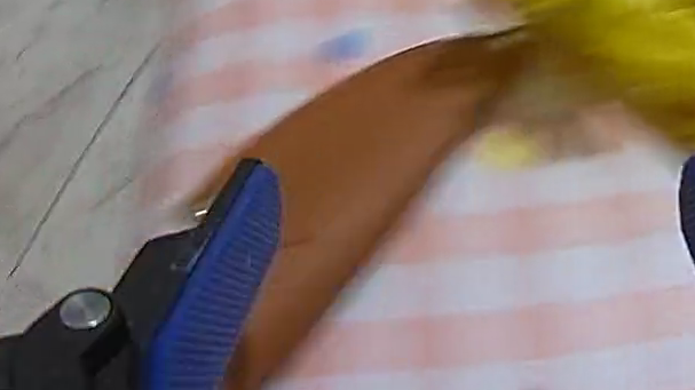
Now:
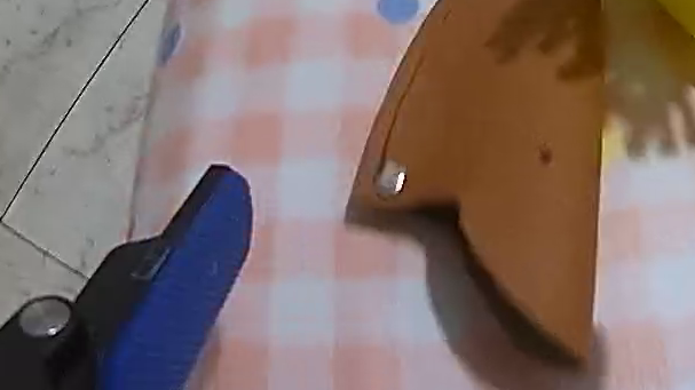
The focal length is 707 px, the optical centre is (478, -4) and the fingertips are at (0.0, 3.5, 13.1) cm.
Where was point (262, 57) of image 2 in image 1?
[234, 98]
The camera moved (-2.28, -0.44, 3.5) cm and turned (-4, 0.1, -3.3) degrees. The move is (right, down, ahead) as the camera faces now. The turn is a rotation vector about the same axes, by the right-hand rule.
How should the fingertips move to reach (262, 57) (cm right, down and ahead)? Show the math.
Match in image 1: (234, 98)
Lens distortion: too large to triangulate
Depth by eye ≈ 18.7 cm
Right of the camera ≈ -5.9 cm
Down from the camera ≈ 1.7 cm
Offset = (right, down, depth) - fingertips = (-5.9, 1.7, 18.7) - (0.0, 3.5, 13.1) = (-5.9, -1.8, 5.6) cm
Would closing now pinch that exact spot? no
